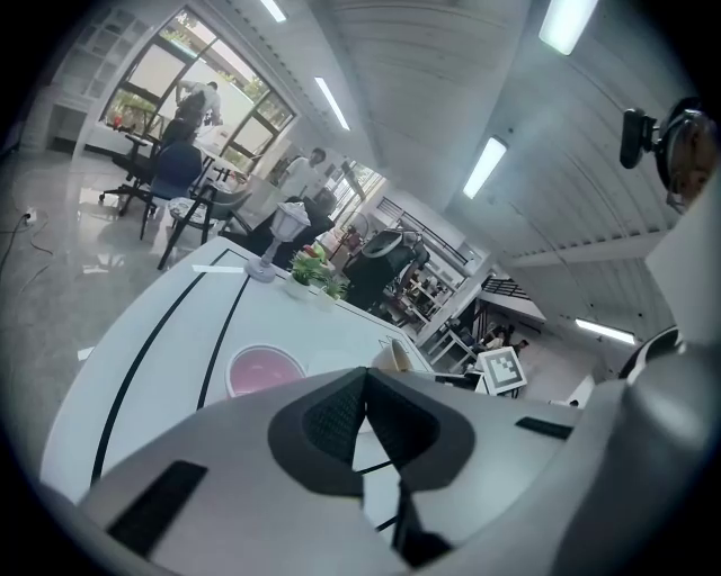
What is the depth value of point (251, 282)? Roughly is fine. Roughly 32 centimetres from the viewpoint.
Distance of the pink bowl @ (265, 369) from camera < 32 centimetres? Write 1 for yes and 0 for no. 1
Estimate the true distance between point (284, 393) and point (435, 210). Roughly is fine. 458 centimetres
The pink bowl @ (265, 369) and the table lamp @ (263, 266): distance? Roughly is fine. Looks like 28 centimetres.
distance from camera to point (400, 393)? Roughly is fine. Around 7 centimetres.
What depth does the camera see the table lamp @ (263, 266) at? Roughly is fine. 36 centimetres or so.
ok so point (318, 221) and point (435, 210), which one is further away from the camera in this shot Point (435, 210) is further away.
